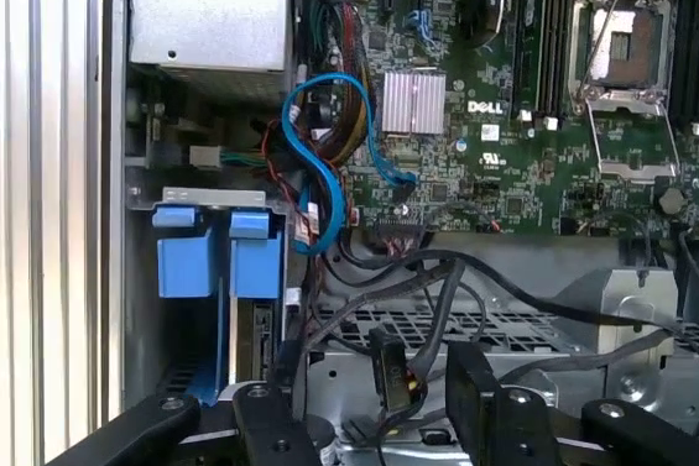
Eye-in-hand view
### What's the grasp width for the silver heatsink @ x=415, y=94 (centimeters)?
4.4cm

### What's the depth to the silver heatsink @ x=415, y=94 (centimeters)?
34.1cm

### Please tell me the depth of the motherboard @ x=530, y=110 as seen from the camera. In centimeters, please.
33.2cm

